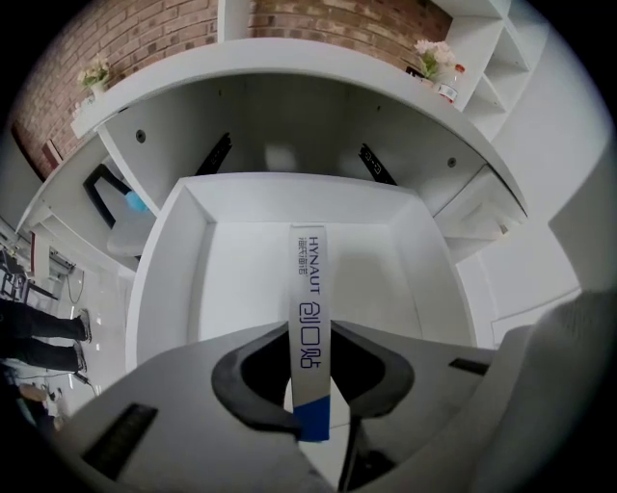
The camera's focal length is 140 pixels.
farthest of the spot at pixel 206,226 and the thin white box near 310,318 - the spot at pixel 206,226
the spot at pixel 416,223 distance to camera - 19.0cm
camera range to the spot at pixel 435,188 - 17.4cm
